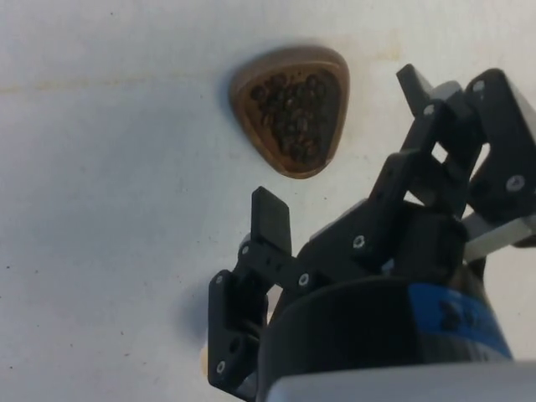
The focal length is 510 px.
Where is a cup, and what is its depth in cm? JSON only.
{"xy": [292, 109], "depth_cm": 33.8}
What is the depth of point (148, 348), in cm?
49.2
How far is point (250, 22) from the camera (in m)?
0.307
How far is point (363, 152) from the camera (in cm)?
37.5
